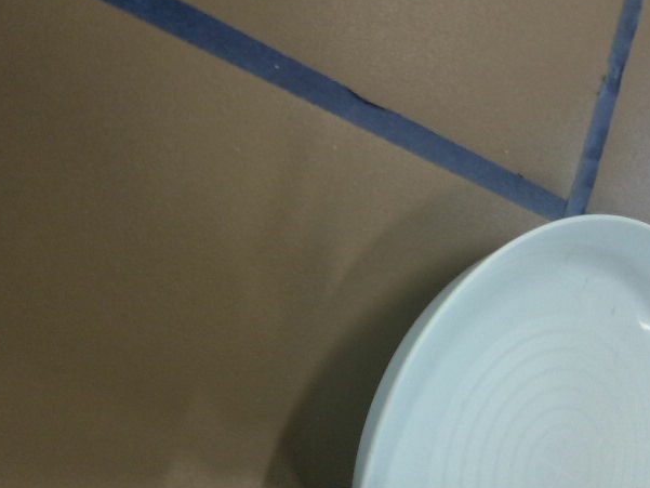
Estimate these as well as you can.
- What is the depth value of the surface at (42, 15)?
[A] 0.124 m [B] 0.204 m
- [A]
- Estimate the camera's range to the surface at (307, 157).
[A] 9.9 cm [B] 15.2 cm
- [B]
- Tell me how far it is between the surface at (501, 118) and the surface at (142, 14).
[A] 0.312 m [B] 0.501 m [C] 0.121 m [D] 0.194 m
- [C]
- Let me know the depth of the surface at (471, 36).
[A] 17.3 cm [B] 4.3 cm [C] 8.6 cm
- [A]
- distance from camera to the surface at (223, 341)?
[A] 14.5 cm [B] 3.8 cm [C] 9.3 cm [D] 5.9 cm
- [A]
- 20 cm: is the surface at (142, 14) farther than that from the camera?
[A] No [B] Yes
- [A]
